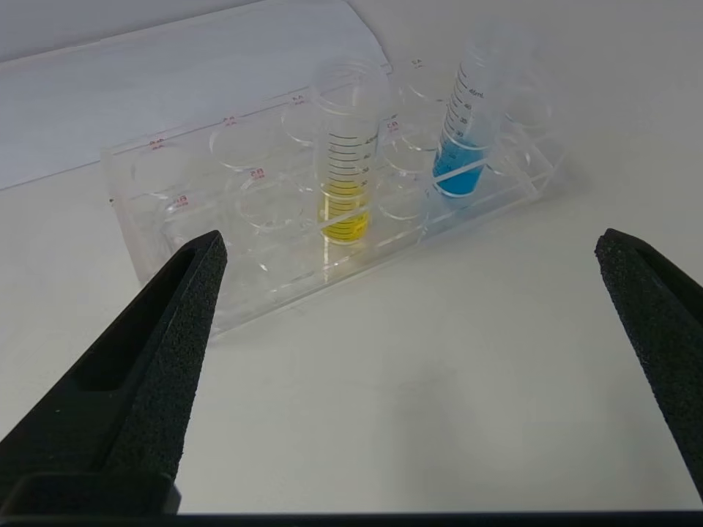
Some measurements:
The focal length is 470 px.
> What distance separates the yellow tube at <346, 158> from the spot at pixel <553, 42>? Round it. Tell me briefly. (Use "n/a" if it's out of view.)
The distance of the yellow tube at <346, 158> from the spot at pixel <553, 42> is about 30cm.
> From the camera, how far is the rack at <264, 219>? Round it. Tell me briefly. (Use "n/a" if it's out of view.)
The z-distance from the camera to the rack at <264, 219> is 29cm.
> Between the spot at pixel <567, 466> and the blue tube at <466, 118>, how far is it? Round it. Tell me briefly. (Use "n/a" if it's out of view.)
From the blue tube at <466, 118> to the spot at pixel <567, 466> it is 19cm.
